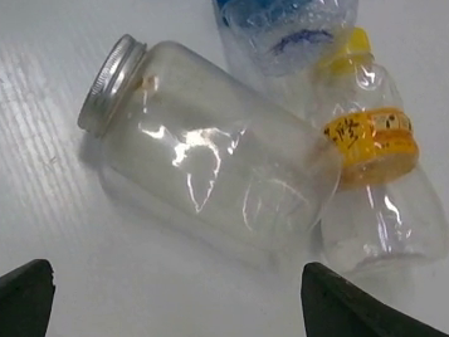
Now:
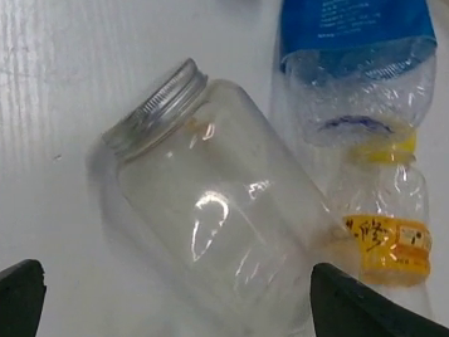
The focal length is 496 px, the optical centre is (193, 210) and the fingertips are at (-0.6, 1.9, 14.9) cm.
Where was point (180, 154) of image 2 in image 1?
[140, 113]
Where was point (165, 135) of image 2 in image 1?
[122, 101]
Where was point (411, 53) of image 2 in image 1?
out of view
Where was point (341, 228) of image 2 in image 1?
[322, 139]
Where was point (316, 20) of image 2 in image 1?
out of view
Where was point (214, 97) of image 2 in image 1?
[153, 56]
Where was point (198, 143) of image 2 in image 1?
[151, 99]
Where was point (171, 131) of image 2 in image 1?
[126, 96]
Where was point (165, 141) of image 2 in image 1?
[125, 106]
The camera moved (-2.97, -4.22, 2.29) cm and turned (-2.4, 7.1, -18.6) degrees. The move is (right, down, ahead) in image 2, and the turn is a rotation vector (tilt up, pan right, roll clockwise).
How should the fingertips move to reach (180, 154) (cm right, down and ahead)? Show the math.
Same point in image 1: (140, 113)
Lens distortion: small
With the camera's turn undone = (140, 113) rotated by (2.4, -7.1, 18.6) degrees = (115, 67)
Shift in y = 67 - 154 = -87 px
Pixels from centre = 67 - 210 = -143 px
Depth = (focal length * move down - pixels from centre * move ahead) / shift = (496 * (-4.22) - (-143) * 2.29) / (-87) = (-2093.12 - (-327.47)) / (-87) = -1765.65 / (-87) = 20.3 cm
Right of the camera = (x - centre x) * depth / focal length = (180 - 193) * 20.3 / 496 = -0.5 cm
Down from the camera = (y - centre y) * depth / focal length = (154 - 210) * 20.3 / 496 = -2.3 cm
Offset = (right, down, depth) - fingertips = (-0.5, -2.3, 20.3) - (-0.6, 1.9, 14.9) = (0.1, -4.2, 5.4) cm
Would the fingertips close on that exact spot? no
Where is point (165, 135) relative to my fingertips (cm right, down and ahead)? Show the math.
Same point in image 1: (122, 101)
Lens distortion: small
With the camera's turn undone = (122, 101) rotated by (2.4, -7.1, 18.6) degrees = (101, 49)
Shift in y = 49 - 135 = -86 px
Pixels from centre = 49 - 210 = -161 px
Depth = (focal length * move down - pixels from centre * move ahead) / shift = (496 * (-4.22) - (-161) * 2.29) / (-86) = (-2093.12 - (-368.69)) / (-86) = -1724.43 / (-86) = 20.1 cm
Right of the camera = (x - centre x) * depth / focal length = (165 - 193) * 20.1 / 496 = -1.1 cm
Down from the camera = (y - centre y) * depth / focal length = (135 - 210) * 20.1 / 496 = -3.0 cm
Offset = (right, down, depth) - fingertips = (-1.1, -3.0, 20.1) - (-0.6, 1.9, 14.9) = (-0.5, -4.9, 5.2) cm
Would the fingertips close on that exact spot? no
